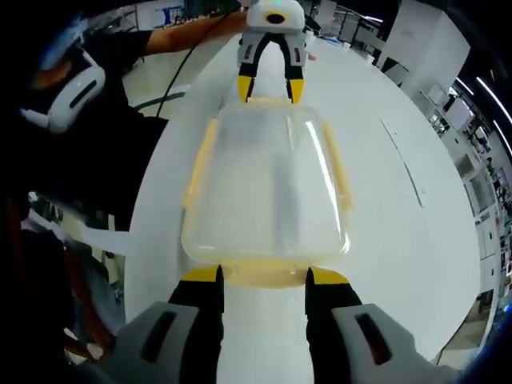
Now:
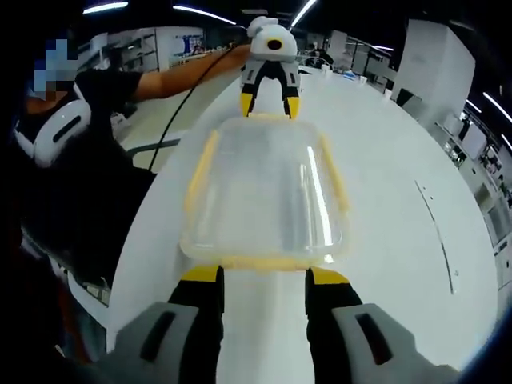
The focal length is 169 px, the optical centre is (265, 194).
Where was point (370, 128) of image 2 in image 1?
[343, 82]
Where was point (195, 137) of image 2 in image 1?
[202, 85]
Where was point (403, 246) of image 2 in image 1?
[366, 153]
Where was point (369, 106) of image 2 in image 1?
[347, 67]
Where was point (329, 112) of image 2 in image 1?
[308, 68]
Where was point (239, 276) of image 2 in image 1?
[247, 155]
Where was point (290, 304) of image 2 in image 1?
[283, 171]
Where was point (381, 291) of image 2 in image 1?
[350, 175]
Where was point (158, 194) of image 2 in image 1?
[179, 120]
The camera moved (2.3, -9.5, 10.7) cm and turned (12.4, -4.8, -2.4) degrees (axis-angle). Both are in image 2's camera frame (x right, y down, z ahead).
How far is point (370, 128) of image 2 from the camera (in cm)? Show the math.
Same point in image 1: (343, 82)
Lens distortion: too large to triangulate
Depth: about 44.5 cm
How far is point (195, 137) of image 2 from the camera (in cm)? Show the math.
Same point in image 1: (202, 85)
Lens distortion: too large to triangulate
Depth: about 33.5 cm
